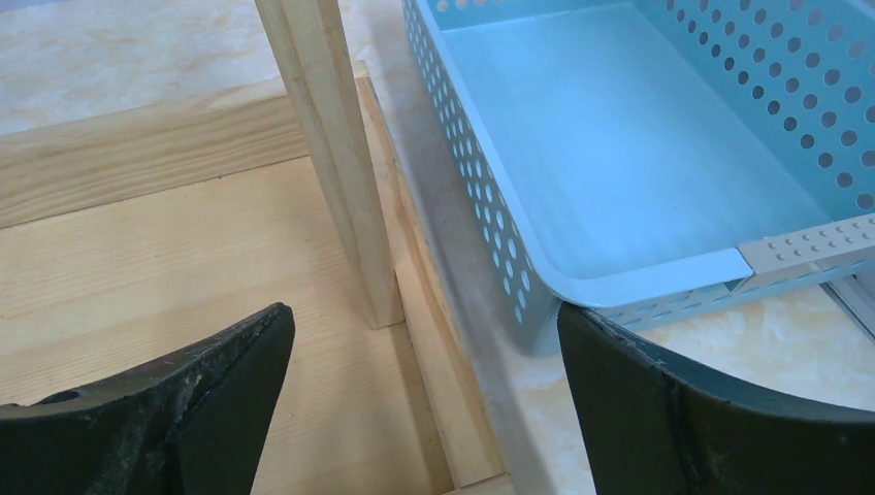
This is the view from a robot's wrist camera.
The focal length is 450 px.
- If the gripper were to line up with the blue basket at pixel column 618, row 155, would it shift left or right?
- right
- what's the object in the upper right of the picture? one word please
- basket
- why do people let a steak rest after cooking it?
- so it keeps its juices
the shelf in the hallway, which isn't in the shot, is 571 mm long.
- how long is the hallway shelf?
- 571 mm
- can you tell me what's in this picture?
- an empty light blue plastic basket sits next to a wooden frame with an upright post, with two dark gripper fingers at the bottom.
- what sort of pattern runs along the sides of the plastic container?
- its sides are covered in rows of small holes.
